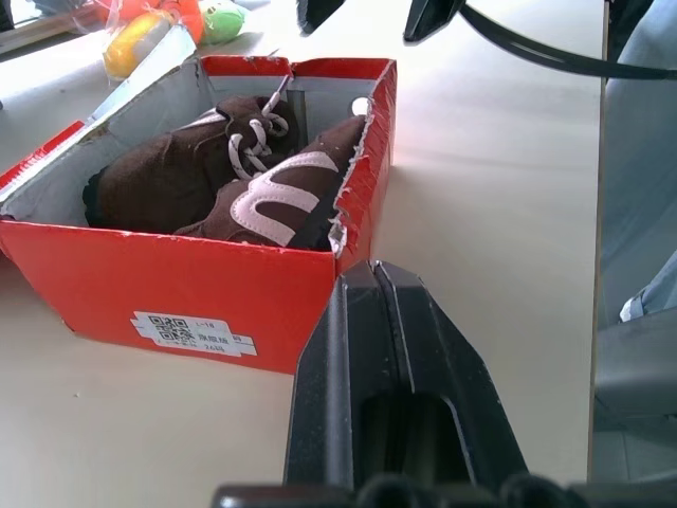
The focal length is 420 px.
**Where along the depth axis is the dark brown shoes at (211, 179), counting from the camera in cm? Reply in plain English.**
Looks like 22.0 centimetres.

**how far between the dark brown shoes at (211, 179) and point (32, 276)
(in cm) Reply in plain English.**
About 9.2 centimetres, straight-line.

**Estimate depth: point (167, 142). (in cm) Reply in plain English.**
Roughly 21.4 centimetres.

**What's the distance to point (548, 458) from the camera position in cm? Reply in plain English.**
Maybe 15.2 centimetres.

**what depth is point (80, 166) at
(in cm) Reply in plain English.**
It's about 19.9 centimetres away.

